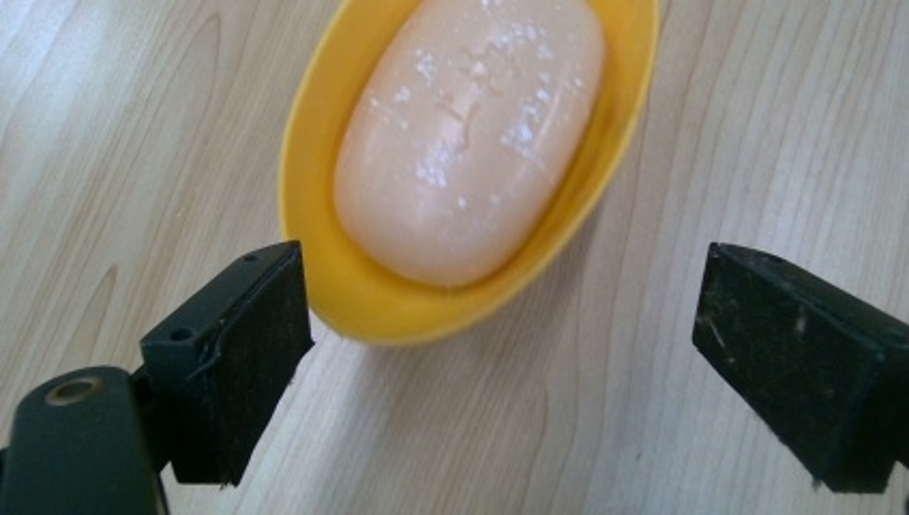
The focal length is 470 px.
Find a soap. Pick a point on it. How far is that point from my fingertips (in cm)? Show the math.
Where the fingertips would meet: at (496, 266), depth ≈ 11.2 cm
Soap: at (474, 108), depth ≈ 12.6 cm
Forward = object depth - fingertip depth = 12.6 - 11.2 = 1.4 cm
Right of the fingertips ≈ -0.4 cm
Down from the fingertips ≈ -4.2 cm
Straight-line distance = √(forward² + right² + down²) = √(1.4² + (-0.4)² + (-4.2)²) = 4.4 cm
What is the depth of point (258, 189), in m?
0.163
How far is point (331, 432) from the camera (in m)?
0.152
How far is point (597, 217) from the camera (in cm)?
16.1
